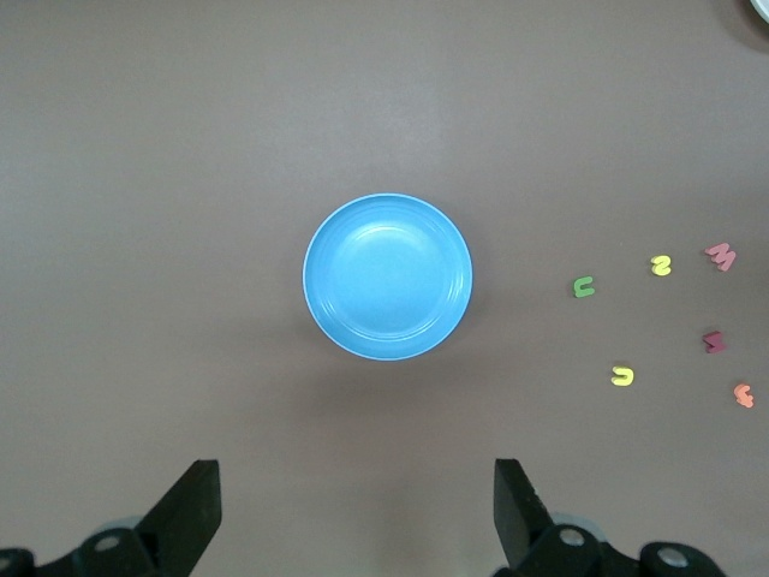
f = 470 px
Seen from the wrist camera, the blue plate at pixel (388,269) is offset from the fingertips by 10 mm to the right.
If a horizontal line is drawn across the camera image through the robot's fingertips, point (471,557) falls below it.
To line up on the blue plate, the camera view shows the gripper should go up.
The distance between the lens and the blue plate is 562 mm.
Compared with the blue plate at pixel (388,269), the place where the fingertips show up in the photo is lower.
